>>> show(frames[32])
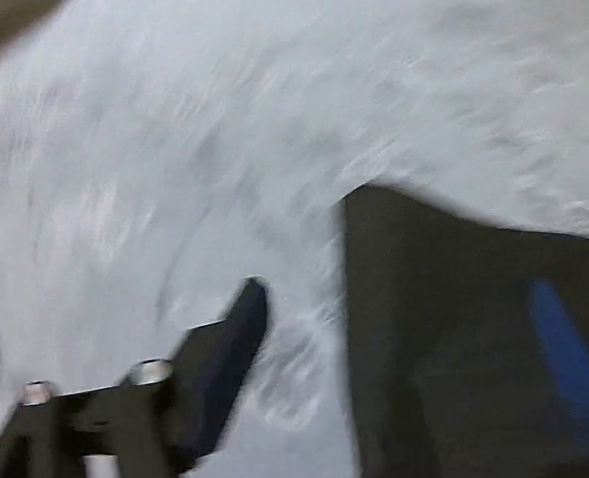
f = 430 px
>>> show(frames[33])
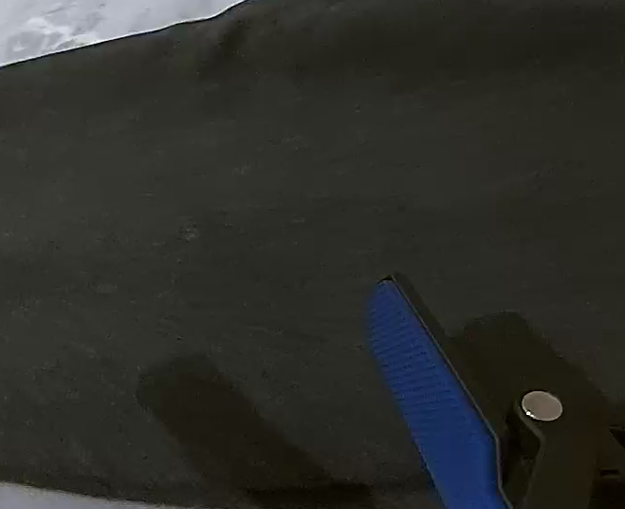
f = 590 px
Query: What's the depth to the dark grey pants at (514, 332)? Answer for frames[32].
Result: 231 mm
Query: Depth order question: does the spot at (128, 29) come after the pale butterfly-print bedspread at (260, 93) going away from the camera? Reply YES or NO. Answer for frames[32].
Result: YES
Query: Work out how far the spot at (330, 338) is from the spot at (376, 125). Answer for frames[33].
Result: 79 mm
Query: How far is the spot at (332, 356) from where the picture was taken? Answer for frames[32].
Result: 241 mm
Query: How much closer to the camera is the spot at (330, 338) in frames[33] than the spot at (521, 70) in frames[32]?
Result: 300 mm
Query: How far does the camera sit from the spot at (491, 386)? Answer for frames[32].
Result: 213 mm
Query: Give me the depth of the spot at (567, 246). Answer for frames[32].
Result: 268 mm
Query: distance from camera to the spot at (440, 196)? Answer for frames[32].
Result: 321 mm
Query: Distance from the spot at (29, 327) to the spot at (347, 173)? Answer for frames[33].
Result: 118 mm
